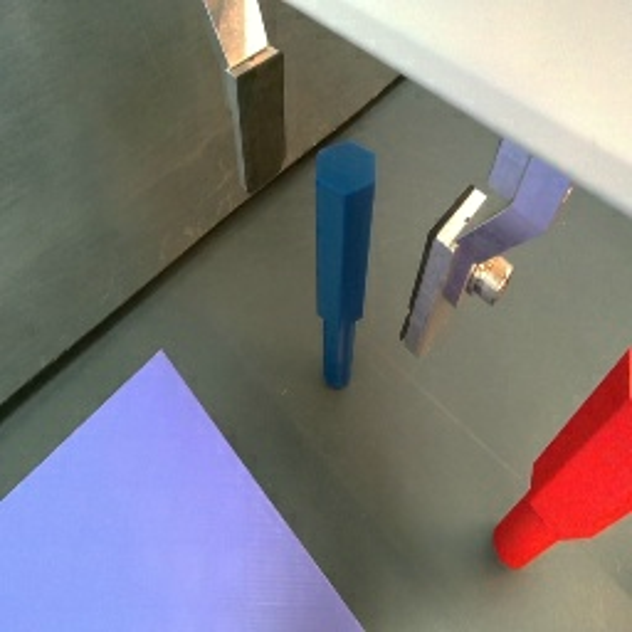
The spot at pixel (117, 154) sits 8.8 inches from the camera.
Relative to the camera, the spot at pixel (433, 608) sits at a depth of 6.1 inches.
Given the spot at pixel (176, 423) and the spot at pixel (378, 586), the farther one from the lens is the spot at pixel (378, 586).
